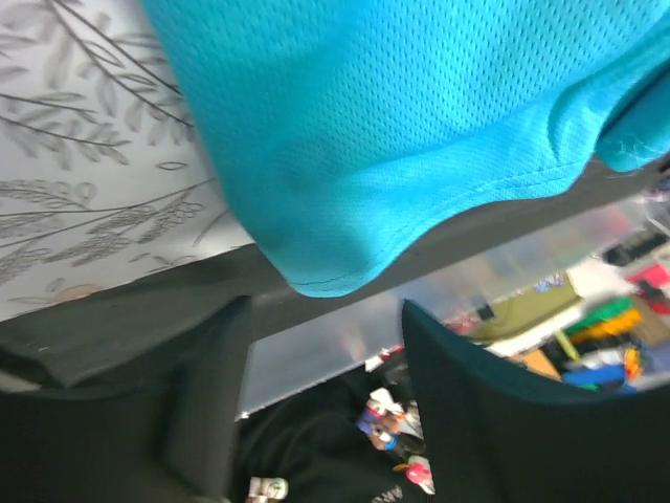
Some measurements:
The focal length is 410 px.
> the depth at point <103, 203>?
About 8.7 centimetres from the camera.
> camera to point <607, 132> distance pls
16.6 centimetres, roughly.
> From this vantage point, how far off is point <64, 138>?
Maybe 6.9 centimetres.
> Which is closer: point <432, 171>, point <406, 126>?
The nearer one is point <406, 126>.
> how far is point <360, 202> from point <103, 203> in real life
6.7 centimetres or so.
